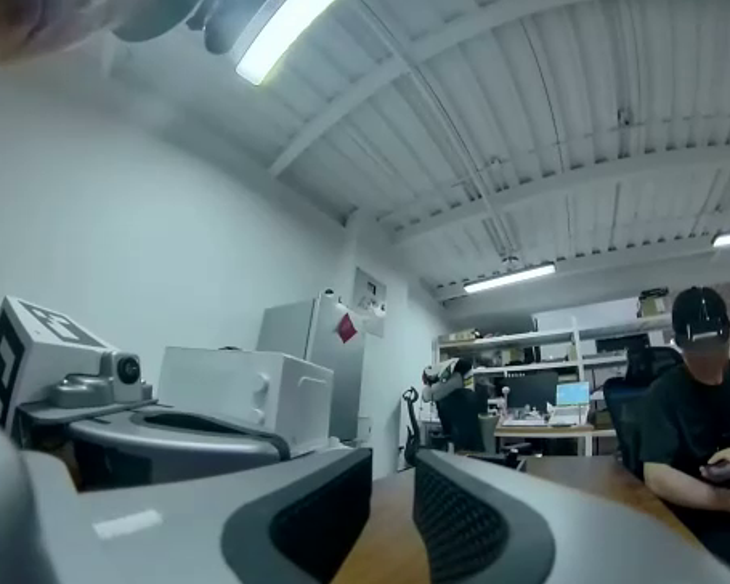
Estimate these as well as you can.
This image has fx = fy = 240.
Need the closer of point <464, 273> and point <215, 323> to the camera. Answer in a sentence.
I'd say point <215, 323>.

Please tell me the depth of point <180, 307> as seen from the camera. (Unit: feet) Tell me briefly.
Depth: 4.4 ft.

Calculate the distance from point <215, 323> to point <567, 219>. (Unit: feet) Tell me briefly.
Looks like 11.4 ft.

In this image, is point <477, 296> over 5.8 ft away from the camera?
yes

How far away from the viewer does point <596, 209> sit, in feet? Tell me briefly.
Around 6.3 ft.

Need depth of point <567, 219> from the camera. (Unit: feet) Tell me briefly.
Somewhere near 7.2 ft.

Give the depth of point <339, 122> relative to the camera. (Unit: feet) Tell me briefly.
Maybe 6.0 ft.

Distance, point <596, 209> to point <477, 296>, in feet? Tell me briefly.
~7.1 ft

